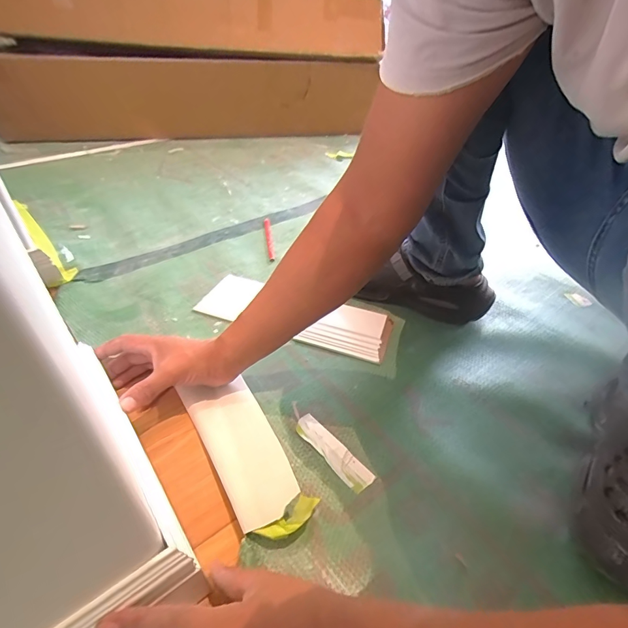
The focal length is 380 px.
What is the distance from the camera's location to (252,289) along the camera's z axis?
0.67 m

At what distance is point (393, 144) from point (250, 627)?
1.237 feet

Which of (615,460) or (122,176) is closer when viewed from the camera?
(615,460)

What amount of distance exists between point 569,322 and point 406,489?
0.44m

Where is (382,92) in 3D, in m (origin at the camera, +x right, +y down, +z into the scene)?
(0.056, -0.183, 0.317)

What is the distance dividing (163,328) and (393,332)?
0.35 m

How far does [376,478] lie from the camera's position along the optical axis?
1.394ft

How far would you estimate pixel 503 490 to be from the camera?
1.377ft

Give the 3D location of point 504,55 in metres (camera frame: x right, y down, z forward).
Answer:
(0.131, -0.177, 0.263)

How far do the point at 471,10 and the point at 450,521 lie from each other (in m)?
0.43

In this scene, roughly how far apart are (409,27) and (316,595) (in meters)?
0.41

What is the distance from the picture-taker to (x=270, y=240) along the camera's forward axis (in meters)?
0.80

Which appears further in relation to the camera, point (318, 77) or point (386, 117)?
point (318, 77)

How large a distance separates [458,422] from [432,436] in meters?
0.04

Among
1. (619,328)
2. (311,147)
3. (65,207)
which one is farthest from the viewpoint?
(311,147)

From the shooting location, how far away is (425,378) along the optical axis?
53.0cm

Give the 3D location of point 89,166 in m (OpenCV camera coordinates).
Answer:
(-0.601, -0.395, 1.025)

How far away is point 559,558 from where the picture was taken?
370 millimetres

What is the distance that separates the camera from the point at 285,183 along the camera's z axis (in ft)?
3.35

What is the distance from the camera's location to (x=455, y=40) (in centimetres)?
24.9

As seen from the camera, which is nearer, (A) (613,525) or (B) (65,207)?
(A) (613,525)

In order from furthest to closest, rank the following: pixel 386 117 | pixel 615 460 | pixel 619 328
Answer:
pixel 619 328, pixel 615 460, pixel 386 117

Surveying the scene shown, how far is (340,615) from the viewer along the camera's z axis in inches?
10.47
